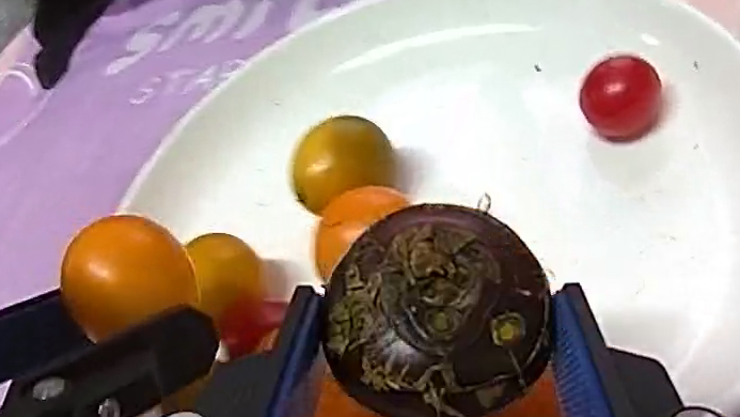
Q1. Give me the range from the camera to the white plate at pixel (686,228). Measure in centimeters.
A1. The white plate at pixel (686,228) sits about 20.0 cm away.

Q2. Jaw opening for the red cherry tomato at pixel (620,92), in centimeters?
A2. I'd say 2.9 cm.

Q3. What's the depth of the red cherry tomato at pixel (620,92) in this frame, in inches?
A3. Roughly 8.8 in from the viewpoint.

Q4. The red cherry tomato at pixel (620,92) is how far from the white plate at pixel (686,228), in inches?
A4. About 2.1 in apart.

